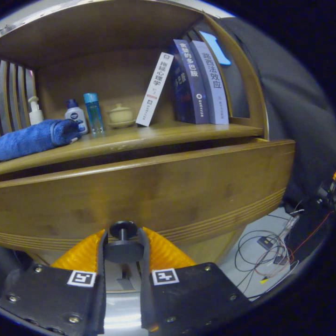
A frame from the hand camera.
- 3D dist the round black drawer knob near (123, 229) to the rolled blue towel near (34, 139): 23 centimeters
- sensor-to-rolled blue towel near (34, 139) distance: 18 centimeters
- the spot at (162, 268) depth: 8 centimeters
